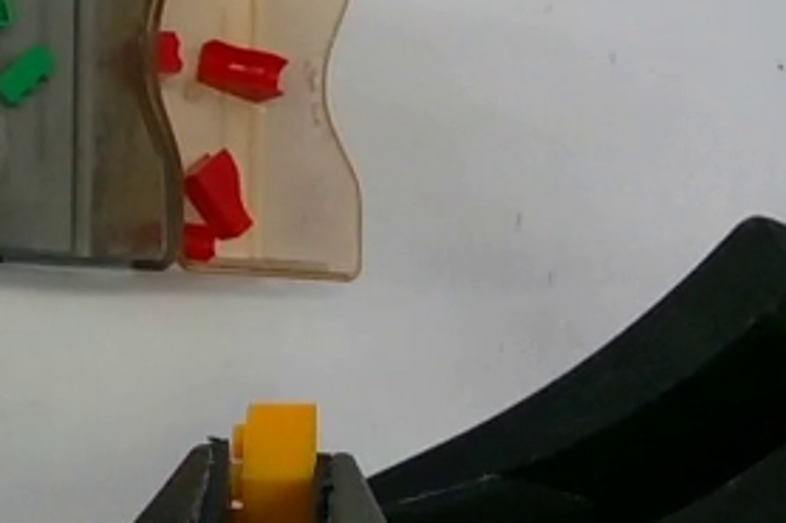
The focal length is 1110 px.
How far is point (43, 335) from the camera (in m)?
0.421
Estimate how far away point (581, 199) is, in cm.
59.6
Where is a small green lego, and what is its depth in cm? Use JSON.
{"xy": [29, 69], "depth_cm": 40.8}
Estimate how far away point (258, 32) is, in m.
0.477
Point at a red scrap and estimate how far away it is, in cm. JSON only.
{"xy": [230, 69], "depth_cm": 45.5}
